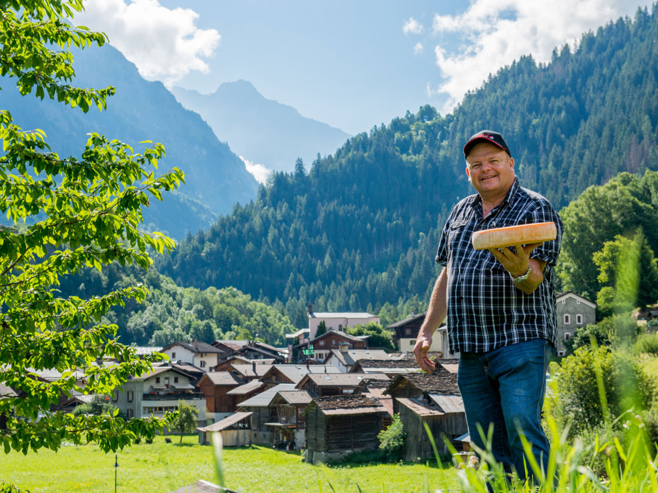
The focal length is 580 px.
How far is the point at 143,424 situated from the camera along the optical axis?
817 centimetres

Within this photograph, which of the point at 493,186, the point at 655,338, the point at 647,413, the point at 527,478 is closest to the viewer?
the point at 527,478

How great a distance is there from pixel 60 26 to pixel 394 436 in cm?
3796

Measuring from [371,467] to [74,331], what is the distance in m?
34.3

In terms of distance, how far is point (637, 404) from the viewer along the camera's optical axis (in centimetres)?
251

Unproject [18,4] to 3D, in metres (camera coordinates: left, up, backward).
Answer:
(3.53, 2.75, -6.73)

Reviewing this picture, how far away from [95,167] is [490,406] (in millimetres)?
5895

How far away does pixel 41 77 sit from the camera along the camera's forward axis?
7.50m

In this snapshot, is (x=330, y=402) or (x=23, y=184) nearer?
(x=23, y=184)

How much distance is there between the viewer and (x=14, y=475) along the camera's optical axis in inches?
1511

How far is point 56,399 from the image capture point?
25.7 ft

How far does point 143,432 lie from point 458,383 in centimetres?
598

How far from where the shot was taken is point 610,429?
216 cm

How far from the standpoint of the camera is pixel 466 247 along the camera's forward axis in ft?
12.0

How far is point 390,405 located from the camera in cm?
4452

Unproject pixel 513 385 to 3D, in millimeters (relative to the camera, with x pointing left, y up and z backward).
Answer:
(-972, -735, -3059)

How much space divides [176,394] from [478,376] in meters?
65.3

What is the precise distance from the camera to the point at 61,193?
23.9ft

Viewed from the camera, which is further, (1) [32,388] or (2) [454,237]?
(1) [32,388]

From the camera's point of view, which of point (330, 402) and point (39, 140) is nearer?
point (39, 140)

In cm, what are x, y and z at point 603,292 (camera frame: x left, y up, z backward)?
(-2303, -387, -4858)

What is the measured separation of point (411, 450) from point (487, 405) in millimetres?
39592

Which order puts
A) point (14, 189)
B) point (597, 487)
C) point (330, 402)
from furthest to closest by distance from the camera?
point (330, 402), point (14, 189), point (597, 487)
